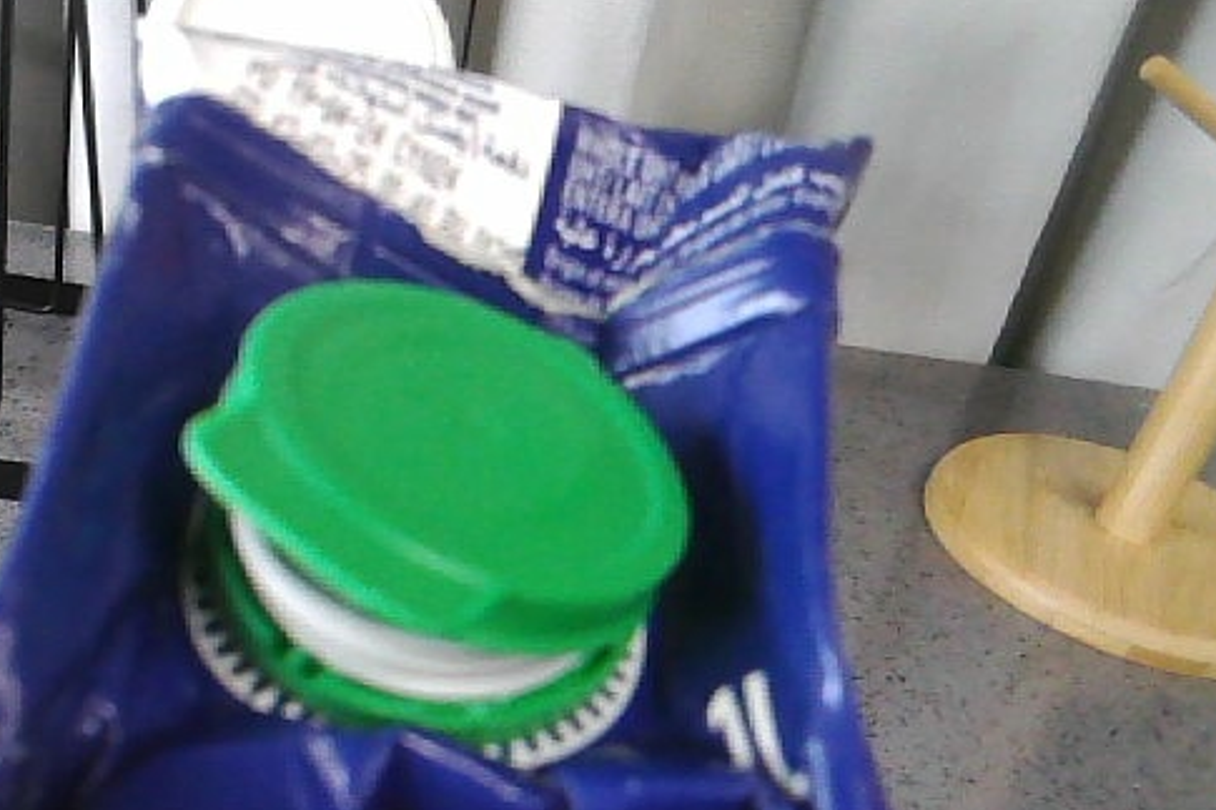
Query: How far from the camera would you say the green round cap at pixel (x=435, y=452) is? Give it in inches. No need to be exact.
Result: 3
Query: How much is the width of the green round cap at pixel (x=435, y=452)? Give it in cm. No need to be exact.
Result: 3
